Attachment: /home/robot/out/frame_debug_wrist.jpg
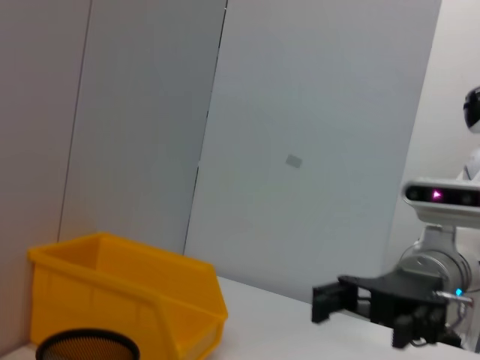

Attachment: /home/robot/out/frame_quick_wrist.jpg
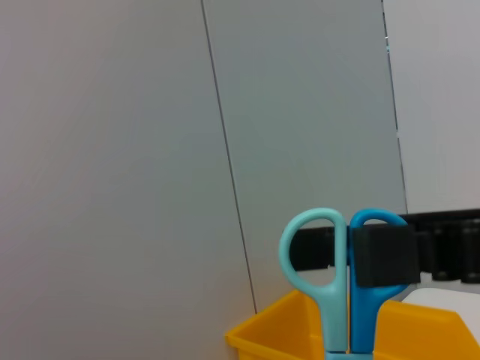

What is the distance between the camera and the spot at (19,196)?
Around 33.7 centimeters.
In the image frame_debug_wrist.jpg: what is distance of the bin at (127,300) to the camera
About 50.3 centimeters.
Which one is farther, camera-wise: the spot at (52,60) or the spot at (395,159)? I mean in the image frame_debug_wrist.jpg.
The spot at (395,159) is further away.
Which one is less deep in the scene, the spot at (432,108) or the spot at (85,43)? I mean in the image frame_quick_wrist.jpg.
The spot at (85,43) is closer to the camera.
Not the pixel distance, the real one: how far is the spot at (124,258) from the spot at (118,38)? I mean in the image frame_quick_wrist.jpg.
roughly 19.0 centimeters
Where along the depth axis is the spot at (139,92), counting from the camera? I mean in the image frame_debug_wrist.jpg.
70.5 centimeters from the camera.
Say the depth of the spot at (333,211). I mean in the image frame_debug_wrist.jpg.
Depth: 91.8 centimeters.
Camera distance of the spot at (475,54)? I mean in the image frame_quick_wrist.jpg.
About 69.9 centimeters from the camera.
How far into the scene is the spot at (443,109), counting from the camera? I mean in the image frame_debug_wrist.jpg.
It's about 268.4 centimeters away.
